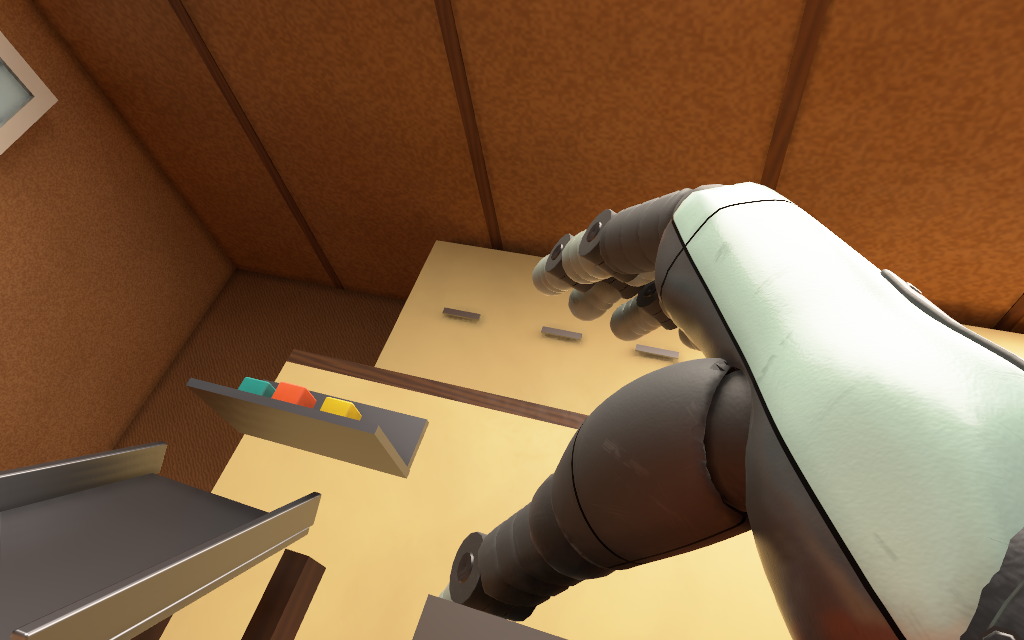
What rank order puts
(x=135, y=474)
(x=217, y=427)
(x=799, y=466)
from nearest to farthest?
(x=799, y=466) < (x=135, y=474) < (x=217, y=427)

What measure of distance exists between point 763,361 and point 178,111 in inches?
95.55

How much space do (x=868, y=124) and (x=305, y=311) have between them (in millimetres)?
2164

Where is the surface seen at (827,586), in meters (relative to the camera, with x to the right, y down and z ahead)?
(0.035, 0.030, 0.071)

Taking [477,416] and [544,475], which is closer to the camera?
[544,475]

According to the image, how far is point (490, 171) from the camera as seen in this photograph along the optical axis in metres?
1.90

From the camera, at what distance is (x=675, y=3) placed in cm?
132.0

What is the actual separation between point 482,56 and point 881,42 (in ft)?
2.85

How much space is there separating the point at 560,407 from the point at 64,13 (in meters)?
1.87

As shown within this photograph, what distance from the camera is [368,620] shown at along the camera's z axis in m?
1.27

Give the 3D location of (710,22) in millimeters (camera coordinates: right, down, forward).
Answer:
(414, -621, 1330)

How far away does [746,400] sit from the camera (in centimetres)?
9.4

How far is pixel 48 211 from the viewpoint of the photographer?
2.06 metres

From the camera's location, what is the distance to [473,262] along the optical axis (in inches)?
82.70

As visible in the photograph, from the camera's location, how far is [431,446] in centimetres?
147.0

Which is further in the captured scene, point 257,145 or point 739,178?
point 257,145

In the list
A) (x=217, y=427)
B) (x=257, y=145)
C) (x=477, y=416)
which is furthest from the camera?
(x=217, y=427)

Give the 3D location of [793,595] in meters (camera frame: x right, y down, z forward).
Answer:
(0.035, 0.034, 0.079)

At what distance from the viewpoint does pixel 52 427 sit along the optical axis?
2.21m

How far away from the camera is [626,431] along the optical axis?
103mm

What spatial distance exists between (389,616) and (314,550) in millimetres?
225

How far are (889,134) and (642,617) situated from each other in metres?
1.16

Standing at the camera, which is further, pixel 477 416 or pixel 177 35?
pixel 177 35
